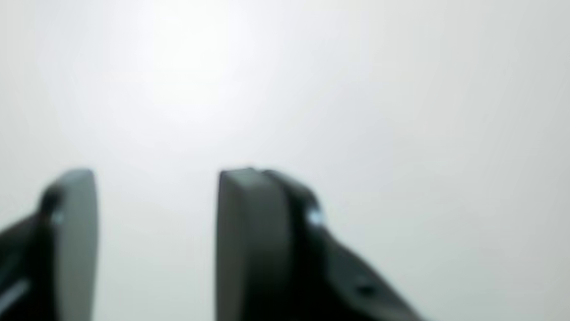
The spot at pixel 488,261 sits 26.9 centimeters from the camera.
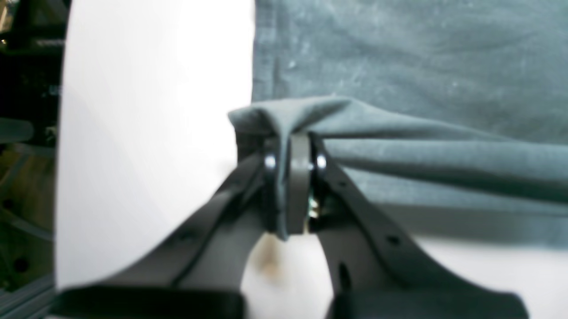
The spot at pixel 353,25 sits 17.3 centimeters from the camera.
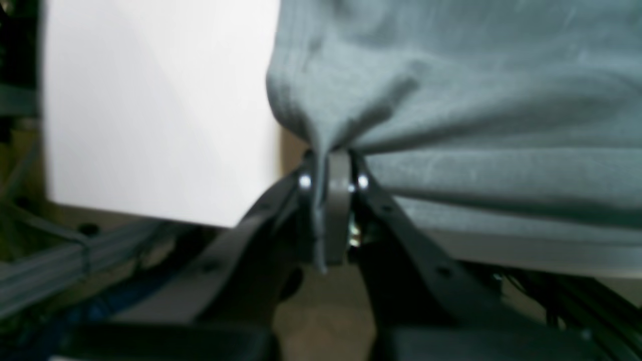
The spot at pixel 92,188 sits 19.1 centimeters from the camera.
